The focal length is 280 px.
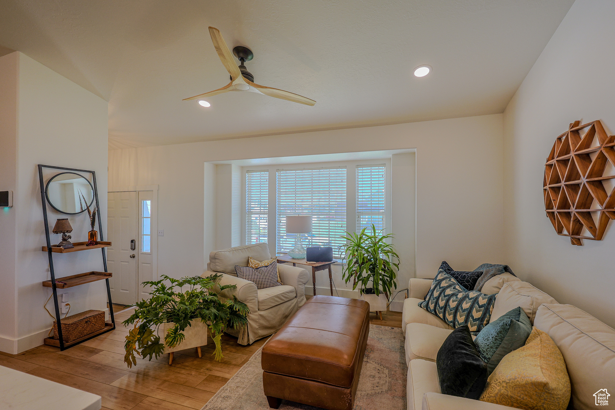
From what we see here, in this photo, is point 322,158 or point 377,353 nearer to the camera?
point 377,353

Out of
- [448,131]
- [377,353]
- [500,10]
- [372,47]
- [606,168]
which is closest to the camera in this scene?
[606,168]

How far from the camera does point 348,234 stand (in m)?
3.92

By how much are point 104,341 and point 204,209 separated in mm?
2183

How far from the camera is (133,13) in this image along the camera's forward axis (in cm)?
202

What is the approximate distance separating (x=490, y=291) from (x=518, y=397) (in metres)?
1.29

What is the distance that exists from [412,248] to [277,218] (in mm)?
2270

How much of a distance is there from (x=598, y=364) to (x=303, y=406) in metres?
1.70

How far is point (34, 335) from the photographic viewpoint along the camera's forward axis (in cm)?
266

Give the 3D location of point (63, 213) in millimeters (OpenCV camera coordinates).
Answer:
(-2507, 83, 2891)

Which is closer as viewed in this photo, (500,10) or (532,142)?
(500,10)

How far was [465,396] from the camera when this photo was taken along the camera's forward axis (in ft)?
3.95

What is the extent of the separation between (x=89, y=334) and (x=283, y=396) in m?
2.35

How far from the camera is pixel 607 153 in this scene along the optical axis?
135cm

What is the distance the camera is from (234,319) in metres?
2.70

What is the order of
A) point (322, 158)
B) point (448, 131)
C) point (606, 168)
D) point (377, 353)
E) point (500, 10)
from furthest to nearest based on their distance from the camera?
point (322, 158)
point (448, 131)
point (377, 353)
point (500, 10)
point (606, 168)

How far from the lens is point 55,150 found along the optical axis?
2.85 metres

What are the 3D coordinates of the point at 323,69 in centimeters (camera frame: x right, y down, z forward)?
(15, -124, 258)

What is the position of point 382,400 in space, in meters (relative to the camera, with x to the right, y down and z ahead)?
(0.54, 1.40, 2.02)

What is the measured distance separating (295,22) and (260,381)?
9.04ft

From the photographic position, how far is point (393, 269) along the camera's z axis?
3963 mm

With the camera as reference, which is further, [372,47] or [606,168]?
[372,47]

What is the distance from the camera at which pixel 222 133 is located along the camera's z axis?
13.9 feet
